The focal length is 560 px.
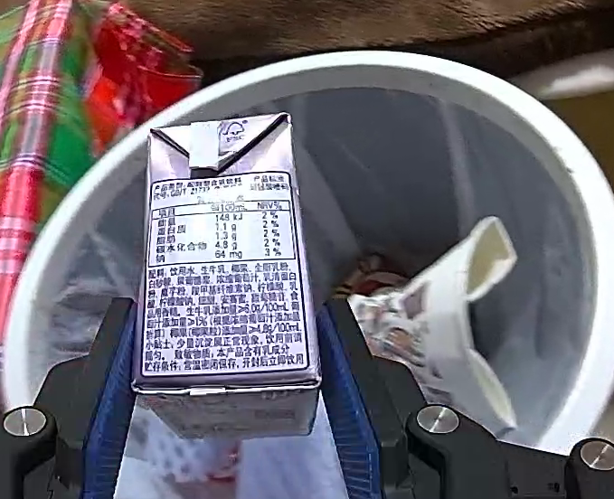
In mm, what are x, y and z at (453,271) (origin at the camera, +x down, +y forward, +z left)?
(9, 193, -52)

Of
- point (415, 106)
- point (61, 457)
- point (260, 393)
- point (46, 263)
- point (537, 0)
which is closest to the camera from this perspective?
point (61, 457)

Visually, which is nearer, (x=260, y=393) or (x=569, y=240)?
(x=260, y=393)

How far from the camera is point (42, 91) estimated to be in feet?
1.172

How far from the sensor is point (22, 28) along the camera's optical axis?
448 mm

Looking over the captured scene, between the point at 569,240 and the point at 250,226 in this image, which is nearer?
the point at 250,226

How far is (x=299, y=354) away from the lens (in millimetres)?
106

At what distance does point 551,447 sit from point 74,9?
0.520 m

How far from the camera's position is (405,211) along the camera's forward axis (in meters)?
0.312

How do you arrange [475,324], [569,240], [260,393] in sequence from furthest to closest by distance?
[475,324]
[569,240]
[260,393]

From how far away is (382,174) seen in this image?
30.1 centimetres

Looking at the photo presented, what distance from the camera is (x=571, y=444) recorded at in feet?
0.441

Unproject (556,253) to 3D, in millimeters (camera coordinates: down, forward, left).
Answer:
(4, 209, -101)

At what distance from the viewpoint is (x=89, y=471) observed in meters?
0.071

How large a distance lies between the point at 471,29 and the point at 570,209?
0.263m

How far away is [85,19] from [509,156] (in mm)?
430

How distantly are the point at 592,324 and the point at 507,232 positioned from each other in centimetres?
10.1

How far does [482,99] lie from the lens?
227mm

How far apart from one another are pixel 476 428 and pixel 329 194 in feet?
0.816

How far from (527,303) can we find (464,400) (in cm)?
7.3

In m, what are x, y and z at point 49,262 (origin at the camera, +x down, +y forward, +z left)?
(0.008, 0.233, 0.115)

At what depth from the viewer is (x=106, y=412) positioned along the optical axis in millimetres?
83

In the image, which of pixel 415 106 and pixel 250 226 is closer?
pixel 250 226
